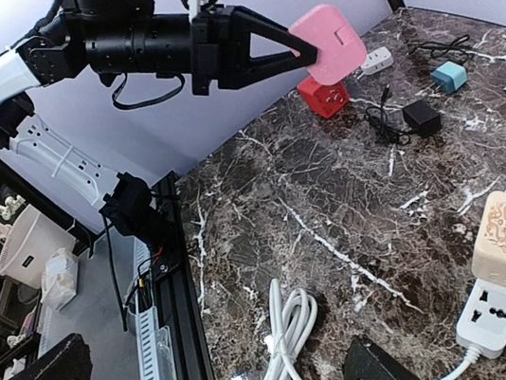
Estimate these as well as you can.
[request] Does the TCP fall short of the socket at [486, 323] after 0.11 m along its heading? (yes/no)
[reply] No.
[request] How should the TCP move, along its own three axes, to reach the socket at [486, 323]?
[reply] Right by 216 mm / down by 88 mm / forward by 60 mm.
